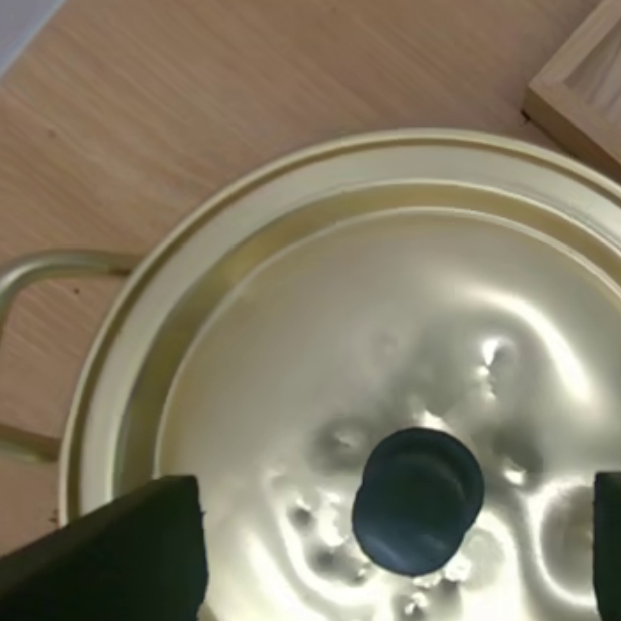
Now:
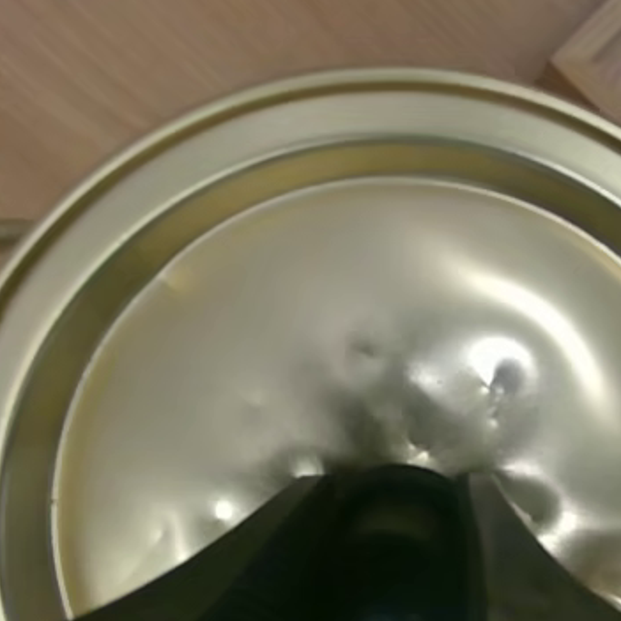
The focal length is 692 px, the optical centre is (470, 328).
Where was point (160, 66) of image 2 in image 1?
[190, 117]
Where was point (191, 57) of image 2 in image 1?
[217, 108]
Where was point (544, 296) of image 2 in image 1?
[520, 288]
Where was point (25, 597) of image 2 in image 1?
hidden
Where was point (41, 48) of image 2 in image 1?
[90, 110]
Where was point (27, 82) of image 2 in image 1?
[79, 140]
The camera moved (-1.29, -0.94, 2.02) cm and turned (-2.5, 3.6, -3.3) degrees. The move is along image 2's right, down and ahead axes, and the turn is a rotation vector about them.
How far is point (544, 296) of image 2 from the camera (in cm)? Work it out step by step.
In image 1: (520, 288)
Lens distortion: small
Without the rotation = (520, 288) rotated by (2.5, -3.6, 3.3) degrees = (480, 259)
Parallax in x = 480 - 544 = -64 px
Pixels from centre = 480 - 470 = 10 px
Depth = (focal length × move right - pixels from centre × move ahead) / parallax = (692 × (-1.29) - 10 × 2.02) / (-64) = (-892.68 - 20.2) / (-64) = -912.88 / (-64) = 14.3 cm
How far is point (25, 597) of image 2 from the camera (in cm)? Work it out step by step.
In image 1: hidden, so can't triangulate
Estimated depth ≈ 13.3 cm
